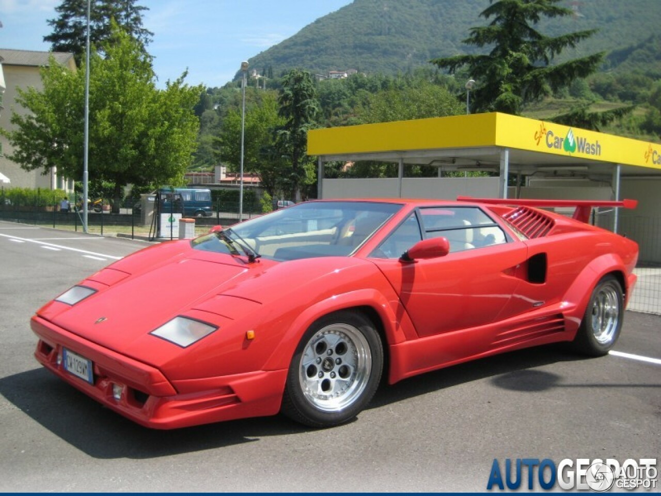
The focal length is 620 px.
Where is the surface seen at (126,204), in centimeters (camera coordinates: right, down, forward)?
(-1128, -239, 3438)

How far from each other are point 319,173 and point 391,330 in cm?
1579

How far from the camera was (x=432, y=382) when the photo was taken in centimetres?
482

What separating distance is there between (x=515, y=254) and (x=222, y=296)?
2.45 metres

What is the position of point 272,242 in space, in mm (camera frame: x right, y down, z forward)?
(-426, -44, 4590)

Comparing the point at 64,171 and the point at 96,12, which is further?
the point at 96,12

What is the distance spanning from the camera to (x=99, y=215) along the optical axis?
32875mm

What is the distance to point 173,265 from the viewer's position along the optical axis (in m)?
4.32

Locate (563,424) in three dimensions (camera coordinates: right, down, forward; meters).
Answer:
(1.49, 1.13, 3.98)

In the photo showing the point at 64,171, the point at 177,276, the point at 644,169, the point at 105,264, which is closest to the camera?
the point at 177,276

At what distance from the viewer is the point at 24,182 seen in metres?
54.9

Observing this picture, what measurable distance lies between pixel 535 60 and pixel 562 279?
37082 millimetres

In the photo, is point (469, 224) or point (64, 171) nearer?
point (469, 224)

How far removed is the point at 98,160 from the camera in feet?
113

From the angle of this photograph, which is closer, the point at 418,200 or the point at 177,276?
the point at 177,276

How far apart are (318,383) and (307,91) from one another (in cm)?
4999

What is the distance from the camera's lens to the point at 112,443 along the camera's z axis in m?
3.45

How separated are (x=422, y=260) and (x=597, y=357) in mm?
2529

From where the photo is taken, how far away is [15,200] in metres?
39.8

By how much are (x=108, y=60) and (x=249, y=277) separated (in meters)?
35.9

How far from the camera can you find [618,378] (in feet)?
16.7

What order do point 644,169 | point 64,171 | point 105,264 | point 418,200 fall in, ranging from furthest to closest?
point 64,171 > point 644,169 > point 105,264 > point 418,200

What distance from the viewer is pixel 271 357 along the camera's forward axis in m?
3.45
